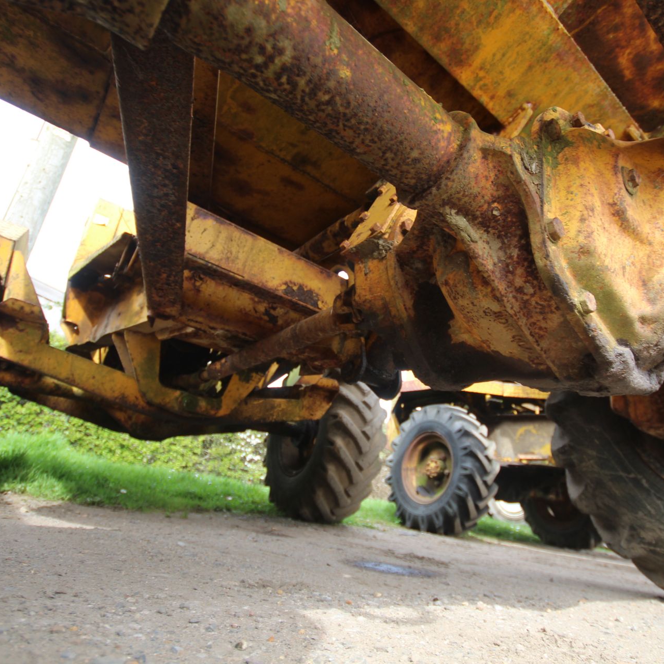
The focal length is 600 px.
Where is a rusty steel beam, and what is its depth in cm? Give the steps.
Pixel: (158, 160)
Edge pixels: (152, 40), (166, 317)
Span in the image = sqrt((166 - 152)**2 + (317 - 40)**2) = 277 px
Physical span ~ 46.9 cm
Distance = focal length * physical span / span in the image = 600 * 46.9 / 277 = 101.6 cm
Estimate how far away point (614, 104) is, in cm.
139.1
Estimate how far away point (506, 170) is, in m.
1.017
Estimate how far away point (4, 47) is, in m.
1.403
